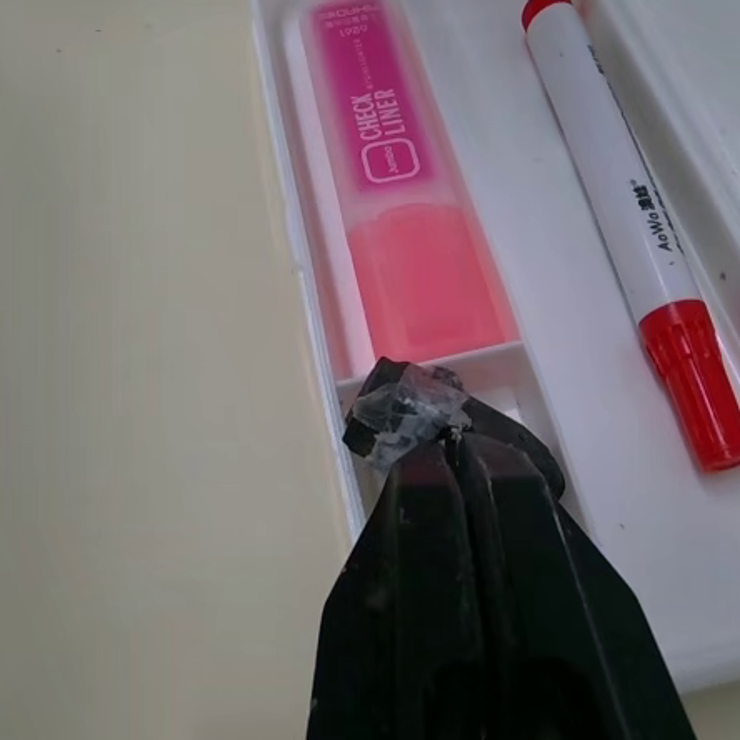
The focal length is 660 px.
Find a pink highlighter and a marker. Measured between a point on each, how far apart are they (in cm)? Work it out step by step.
Pink highlighter: pixel (429, 297), depth ≈ 12.8 cm
Marker: pixel (667, 305), depth ≈ 12.8 cm
Difference in the image plane ≈ 4.7 cm
Depth difference = 12.8 - 12.8 = 0.0 cm
Distance = sqrt(difference in the image plane^2 + depth difference^2) = sqrt(4.7^2 + 0.0^2) = 4.7 cm
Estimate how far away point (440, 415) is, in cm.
10.3
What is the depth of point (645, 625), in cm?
6.3
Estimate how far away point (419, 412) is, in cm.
10.2
